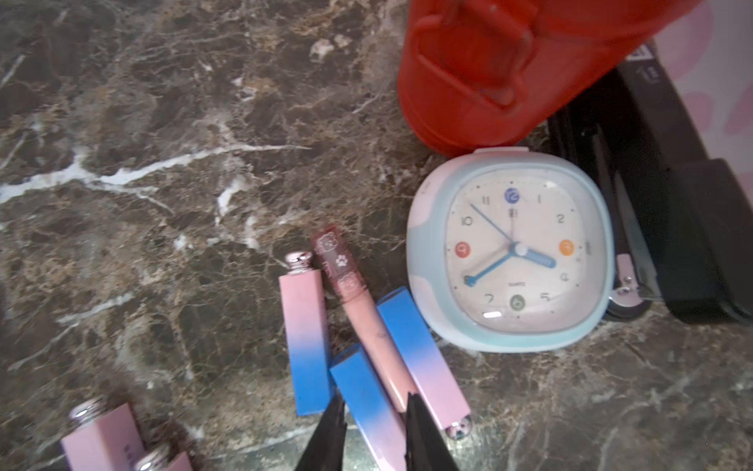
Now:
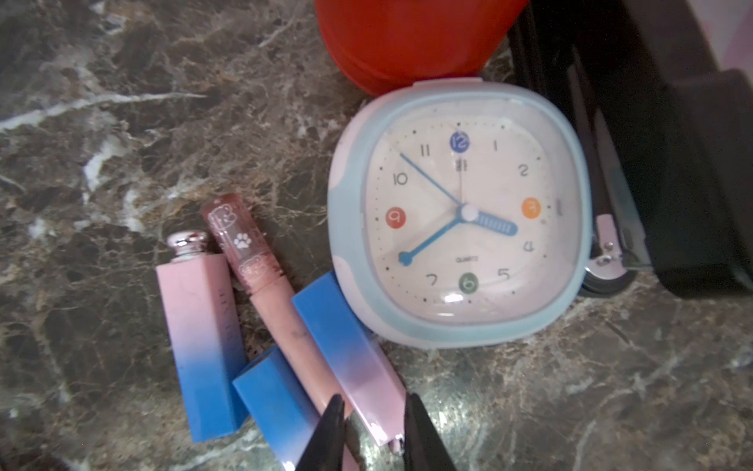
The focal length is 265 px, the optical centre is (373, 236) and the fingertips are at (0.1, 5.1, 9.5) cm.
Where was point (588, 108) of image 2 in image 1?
[610, 170]
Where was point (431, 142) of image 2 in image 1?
[491, 195]
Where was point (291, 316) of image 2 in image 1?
[376, 321]
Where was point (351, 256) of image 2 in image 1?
[432, 277]
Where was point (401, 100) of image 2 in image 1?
[471, 165]
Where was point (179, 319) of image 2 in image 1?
[294, 319]
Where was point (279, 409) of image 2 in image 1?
[366, 395]
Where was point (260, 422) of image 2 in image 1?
[350, 403]
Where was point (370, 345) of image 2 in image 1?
[436, 347]
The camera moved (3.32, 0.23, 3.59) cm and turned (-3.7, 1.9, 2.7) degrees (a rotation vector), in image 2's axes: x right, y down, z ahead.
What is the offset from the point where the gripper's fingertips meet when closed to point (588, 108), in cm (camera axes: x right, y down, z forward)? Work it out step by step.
Match in image 1: (610, 170)
Lens distortion: small, but non-square pixels can throw off triangulation
Estimated depth ≈ 11.1 cm
Right of the camera ≈ 9.1 cm
Down from the camera ≈ -5.0 cm
From the fingertips = (right, down, depth) − fingertips = (9.1, -5.0, 11.1) − (0.1, 5.1, 9.5) = (9.0, -10.1, 1.6) cm
Is that point where the fingertips would close? no
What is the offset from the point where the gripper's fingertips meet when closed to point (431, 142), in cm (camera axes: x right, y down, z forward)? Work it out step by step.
Match in image 1: (491, 195)
Lens distortion: small
Corrected for the turn = (491, 195) rotated by (3.7, -1.9, -2.7) degrees = (480, 173)
Shift in x = 480 − 431 = 49 px
Pixels from centre = 480 − 373 = 107 px
Depth = (focal length × move right − pixels from centre × move ahead) / shift = (265 × 3.32 − 107 × 3.59) / 49 = (879.8 − 384.13) / 49 = 495.67 / 49 = 10.1 cm
Right of the camera ≈ 2.2 cm
Down from the camera ≈ -3.3 cm
From the fingertips = (right, down, depth) − fingertips = (2.2, -3.3, 10.1) − (0.1, 5.1, 9.5) = (2.1, -8.4, 0.6) cm
Is that point where the fingertips would close? no
